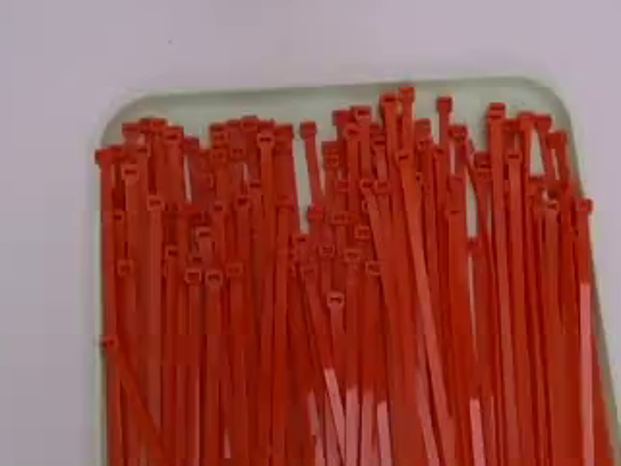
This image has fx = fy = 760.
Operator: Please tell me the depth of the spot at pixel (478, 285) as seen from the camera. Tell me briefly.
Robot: About 40.2 cm from the camera.
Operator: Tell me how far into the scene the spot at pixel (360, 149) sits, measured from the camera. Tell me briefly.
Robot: Somewhere near 42.1 cm.
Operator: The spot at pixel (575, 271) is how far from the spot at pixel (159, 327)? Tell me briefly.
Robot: Roughly 22.2 cm in a straight line.
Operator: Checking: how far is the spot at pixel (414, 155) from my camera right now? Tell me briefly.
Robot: I'd say 42.0 cm.
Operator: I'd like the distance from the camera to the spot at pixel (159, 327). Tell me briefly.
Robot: Close to 39.0 cm.
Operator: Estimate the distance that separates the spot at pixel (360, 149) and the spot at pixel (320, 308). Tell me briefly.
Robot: Roughly 9.2 cm.
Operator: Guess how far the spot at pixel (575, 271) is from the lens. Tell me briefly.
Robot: Depth: 40.0 cm.
